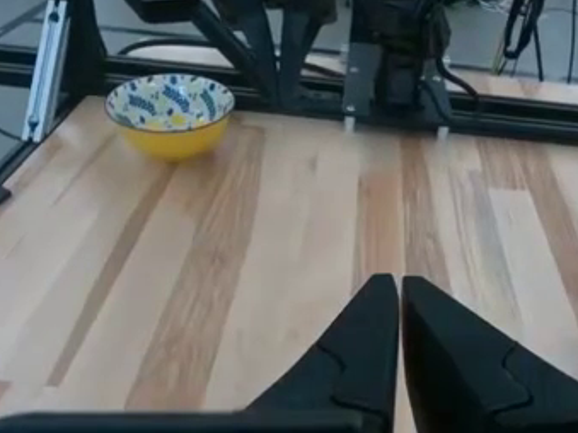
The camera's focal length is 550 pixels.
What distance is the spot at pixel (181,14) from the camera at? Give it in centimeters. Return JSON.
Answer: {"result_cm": 37.1}
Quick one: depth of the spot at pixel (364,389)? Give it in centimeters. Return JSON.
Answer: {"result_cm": 6.3}
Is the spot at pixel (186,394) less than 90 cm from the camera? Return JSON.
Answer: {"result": true}
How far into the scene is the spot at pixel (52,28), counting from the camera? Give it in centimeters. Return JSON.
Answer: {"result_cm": 59.5}
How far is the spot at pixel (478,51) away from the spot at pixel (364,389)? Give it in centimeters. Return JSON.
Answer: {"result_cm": 301.1}
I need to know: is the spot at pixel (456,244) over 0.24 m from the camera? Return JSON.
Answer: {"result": true}
